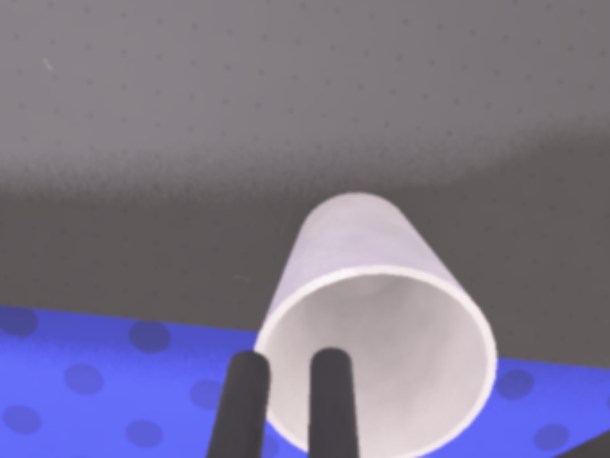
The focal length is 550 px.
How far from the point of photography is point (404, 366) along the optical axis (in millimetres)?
247

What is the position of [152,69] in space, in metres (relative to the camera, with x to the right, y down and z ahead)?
(-0.070, -0.073, 0.262)

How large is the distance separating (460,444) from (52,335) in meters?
0.259

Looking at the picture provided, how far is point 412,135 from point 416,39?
0.044m

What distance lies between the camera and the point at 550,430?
347 millimetres

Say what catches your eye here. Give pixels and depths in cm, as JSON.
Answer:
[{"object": "cup", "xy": [382, 329], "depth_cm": 27.4}]

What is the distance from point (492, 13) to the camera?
24.8cm

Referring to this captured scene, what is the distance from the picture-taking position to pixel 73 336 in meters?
0.324

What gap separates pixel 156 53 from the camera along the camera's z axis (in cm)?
25.9

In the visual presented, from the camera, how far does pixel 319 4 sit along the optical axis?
0.817ft

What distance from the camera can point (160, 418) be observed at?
1.138ft

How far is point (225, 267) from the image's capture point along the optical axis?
30.2 centimetres

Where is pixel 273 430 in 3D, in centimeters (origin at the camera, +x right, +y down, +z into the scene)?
(-2.0, 12.7, 35.0)

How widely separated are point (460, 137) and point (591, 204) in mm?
81
